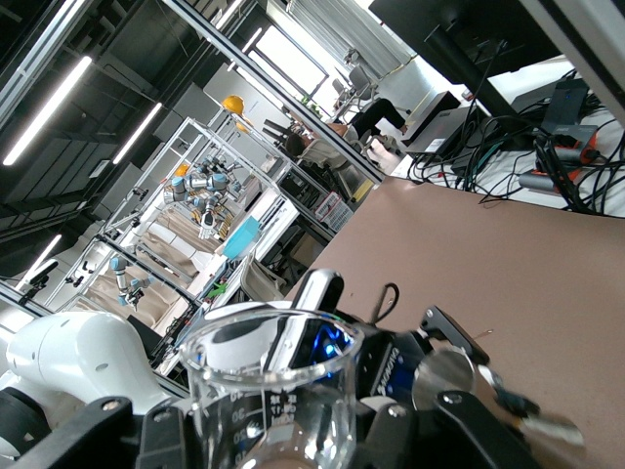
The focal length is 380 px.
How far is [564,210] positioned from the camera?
2.059 ft

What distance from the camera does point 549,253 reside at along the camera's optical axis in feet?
1.952

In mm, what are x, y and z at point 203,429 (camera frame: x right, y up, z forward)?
(-31, -55, 106)

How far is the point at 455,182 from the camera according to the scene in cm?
97.9

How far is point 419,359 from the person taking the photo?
0.966ft

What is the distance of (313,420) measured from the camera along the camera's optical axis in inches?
4.11

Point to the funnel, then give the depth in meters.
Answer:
(443, 377), 0.244 meters

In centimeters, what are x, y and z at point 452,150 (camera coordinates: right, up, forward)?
(39.1, 24.1, 106.9)

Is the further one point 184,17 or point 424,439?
point 184,17

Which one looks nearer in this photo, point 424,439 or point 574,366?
point 424,439

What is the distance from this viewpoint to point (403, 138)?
1406 mm

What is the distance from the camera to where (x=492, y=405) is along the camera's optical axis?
214 millimetres

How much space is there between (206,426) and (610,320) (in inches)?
20.79

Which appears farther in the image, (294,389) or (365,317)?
(365,317)

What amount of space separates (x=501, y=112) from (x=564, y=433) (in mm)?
762

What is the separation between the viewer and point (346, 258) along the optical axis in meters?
1.263

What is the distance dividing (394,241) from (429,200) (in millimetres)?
148

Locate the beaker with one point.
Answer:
(269,392)

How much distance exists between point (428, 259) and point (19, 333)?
76.9cm
